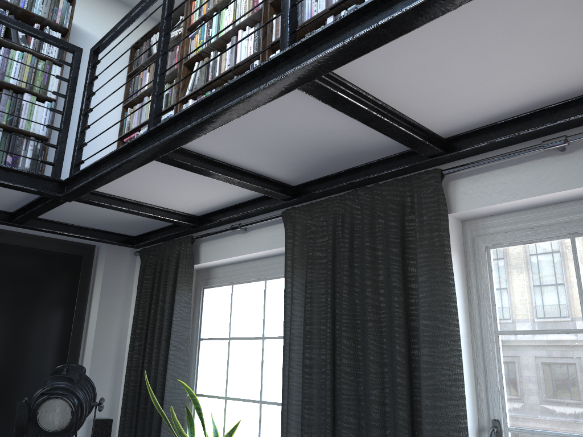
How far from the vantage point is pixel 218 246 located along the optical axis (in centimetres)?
320

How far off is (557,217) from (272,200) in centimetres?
146

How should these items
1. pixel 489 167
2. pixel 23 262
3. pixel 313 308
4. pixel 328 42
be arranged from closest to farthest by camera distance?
pixel 328 42
pixel 489 167
pixel 313 308
pixel 23 262

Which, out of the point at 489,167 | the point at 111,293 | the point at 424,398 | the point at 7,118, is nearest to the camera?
the point at 424,398

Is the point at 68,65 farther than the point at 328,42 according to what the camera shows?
Yes

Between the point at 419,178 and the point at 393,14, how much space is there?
3.20 feet

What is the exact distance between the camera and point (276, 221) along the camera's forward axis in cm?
285

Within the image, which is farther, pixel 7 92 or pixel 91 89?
pixel 7 92

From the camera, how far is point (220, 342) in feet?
10.5

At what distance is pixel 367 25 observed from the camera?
52.9 inches

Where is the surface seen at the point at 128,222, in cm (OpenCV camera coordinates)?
(-113, 17, 351)

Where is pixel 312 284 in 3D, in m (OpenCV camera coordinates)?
(0.10, 0.41, 2.38)

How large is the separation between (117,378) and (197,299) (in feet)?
2.98

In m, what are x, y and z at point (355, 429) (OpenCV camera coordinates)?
(0.26, 0.94, 2.05)

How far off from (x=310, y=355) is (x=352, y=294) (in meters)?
0.35

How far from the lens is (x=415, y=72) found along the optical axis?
162 cm

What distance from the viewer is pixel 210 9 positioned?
3.45 metres

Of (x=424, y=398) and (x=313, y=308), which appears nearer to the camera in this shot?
(x=424, y=398)

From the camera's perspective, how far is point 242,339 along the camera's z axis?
302 cm

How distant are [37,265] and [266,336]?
1.79m

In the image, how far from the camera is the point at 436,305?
1.91 m

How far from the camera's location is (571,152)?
5.86 ft

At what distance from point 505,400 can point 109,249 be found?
294 cm
